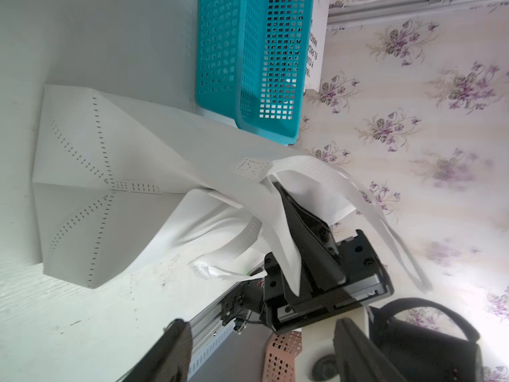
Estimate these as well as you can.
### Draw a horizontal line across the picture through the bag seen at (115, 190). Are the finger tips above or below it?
Below

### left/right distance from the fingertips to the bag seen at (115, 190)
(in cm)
Left: 12.9 centimeters

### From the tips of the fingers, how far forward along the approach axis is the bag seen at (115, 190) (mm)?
116 millimeters

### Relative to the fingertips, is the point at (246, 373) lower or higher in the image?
Lower

